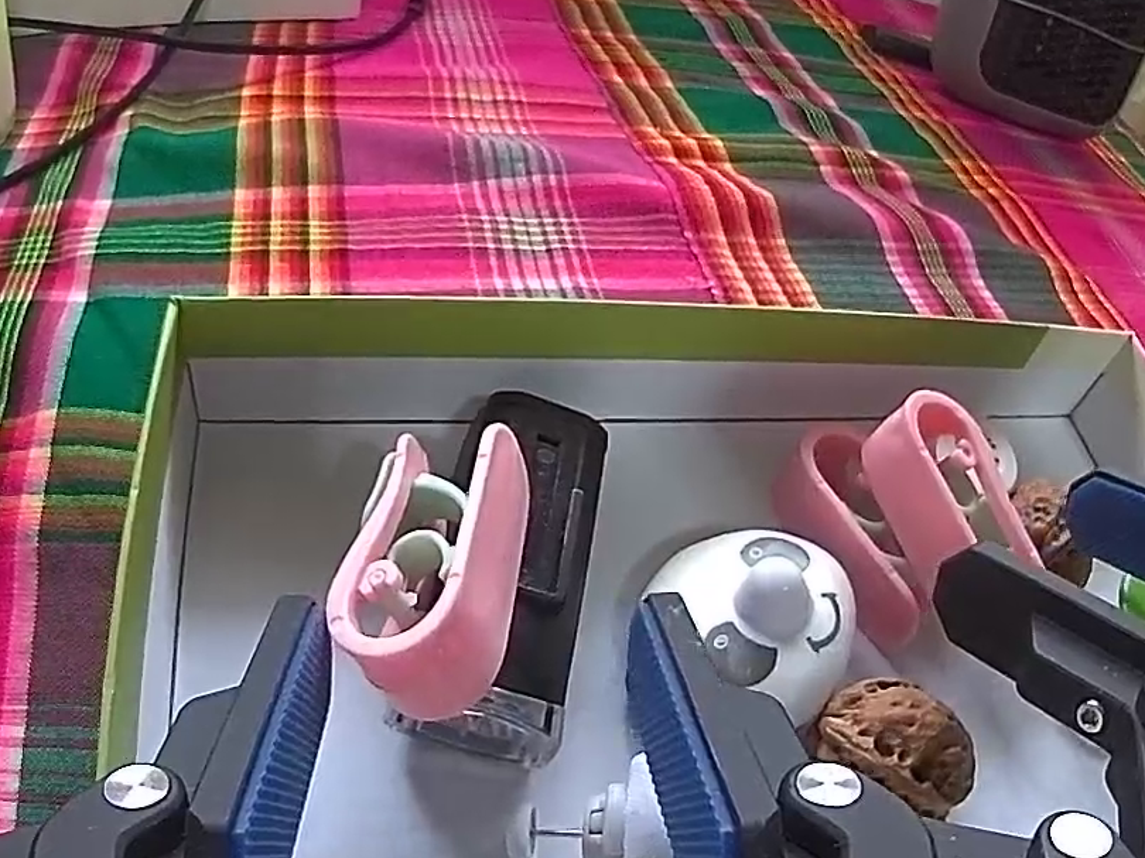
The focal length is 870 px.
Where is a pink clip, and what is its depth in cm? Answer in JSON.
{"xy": [434, 663], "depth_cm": 10.9}
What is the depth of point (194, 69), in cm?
27.4
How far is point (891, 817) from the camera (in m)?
0.070
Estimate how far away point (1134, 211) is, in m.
0.322
